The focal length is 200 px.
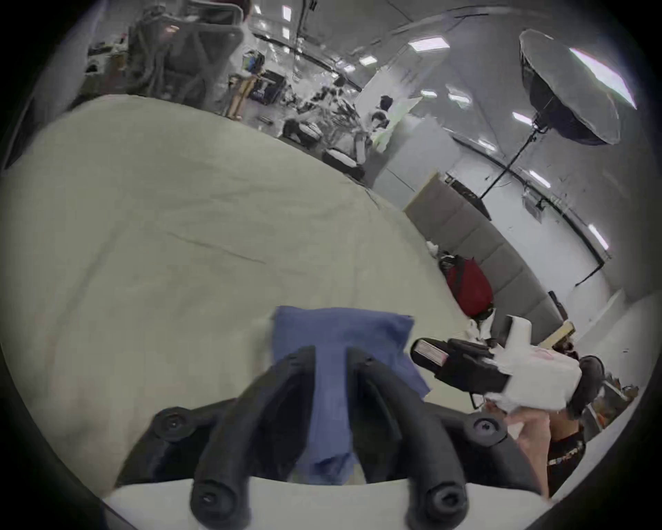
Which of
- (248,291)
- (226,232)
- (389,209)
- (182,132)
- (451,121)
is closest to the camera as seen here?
(248,291)

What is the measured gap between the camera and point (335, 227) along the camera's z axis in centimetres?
47.9

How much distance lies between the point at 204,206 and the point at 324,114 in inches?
149.33

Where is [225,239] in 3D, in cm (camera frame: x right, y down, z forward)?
(-14.9, -3.7, 25.0)

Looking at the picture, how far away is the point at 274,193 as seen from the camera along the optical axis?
1.365ft

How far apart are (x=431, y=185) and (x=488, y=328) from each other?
920 millimetres

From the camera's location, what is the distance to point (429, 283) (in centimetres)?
62.8

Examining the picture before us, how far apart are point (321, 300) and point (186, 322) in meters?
0.183

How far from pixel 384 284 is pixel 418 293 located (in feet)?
0.509

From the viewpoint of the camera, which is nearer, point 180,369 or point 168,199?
point 180,369

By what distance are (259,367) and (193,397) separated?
0.073m

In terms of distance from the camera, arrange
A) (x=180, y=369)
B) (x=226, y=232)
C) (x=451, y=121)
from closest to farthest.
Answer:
(x=180, y=369) < (x=226, y=232) < (x=451, y=121)

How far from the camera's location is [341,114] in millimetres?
2688

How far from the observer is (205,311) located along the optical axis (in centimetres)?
17.3

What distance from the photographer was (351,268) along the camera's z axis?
0.392m

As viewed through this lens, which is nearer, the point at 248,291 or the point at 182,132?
the point at 248,291

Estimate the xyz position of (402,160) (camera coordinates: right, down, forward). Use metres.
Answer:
(1.180, -1.735, 2.815)

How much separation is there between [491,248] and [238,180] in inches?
40.93

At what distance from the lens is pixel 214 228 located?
0.823ft

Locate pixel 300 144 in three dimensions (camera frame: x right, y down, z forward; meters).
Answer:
(-0.566, -2.210, 3.132)

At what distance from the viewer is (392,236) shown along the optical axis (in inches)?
28.40

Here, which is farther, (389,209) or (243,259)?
(389,209)

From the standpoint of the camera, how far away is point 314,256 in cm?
34.6
